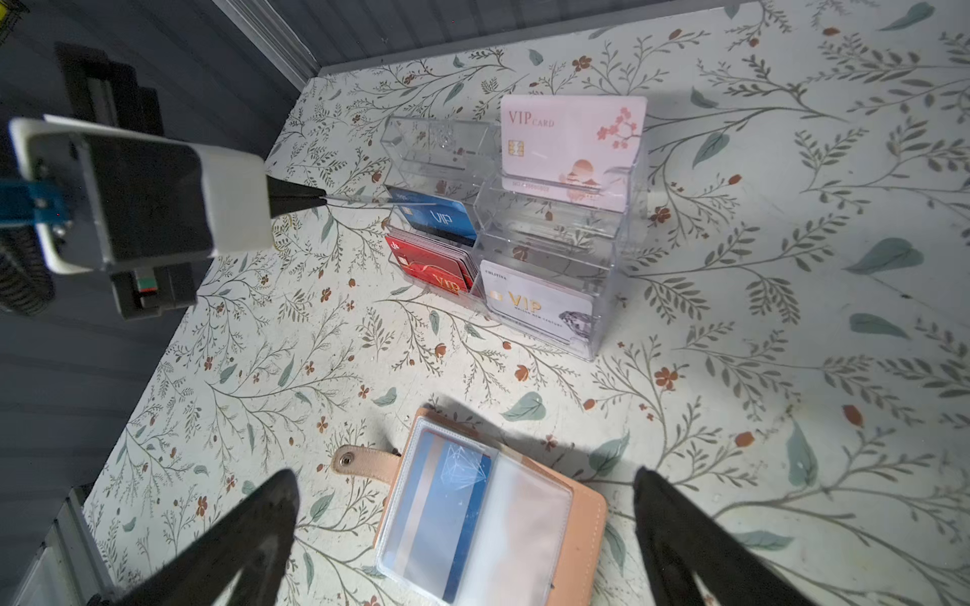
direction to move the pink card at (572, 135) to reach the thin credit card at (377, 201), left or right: left
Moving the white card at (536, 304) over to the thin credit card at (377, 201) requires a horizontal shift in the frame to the left.
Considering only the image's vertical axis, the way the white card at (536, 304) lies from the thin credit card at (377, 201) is down.
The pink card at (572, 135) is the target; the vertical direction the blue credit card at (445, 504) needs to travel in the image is up.
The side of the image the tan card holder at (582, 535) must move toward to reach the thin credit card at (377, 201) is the left.
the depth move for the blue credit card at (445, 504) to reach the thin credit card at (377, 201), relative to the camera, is farther
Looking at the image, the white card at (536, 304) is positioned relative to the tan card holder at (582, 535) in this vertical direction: up.
